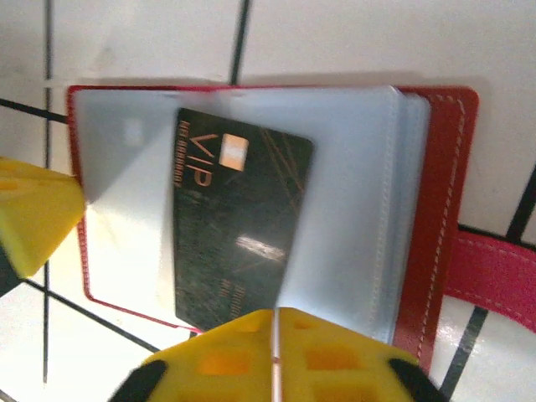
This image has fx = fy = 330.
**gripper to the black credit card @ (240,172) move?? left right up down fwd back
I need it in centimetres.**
1.1 cm left; 3.1 cm up; 3.9 cm forward

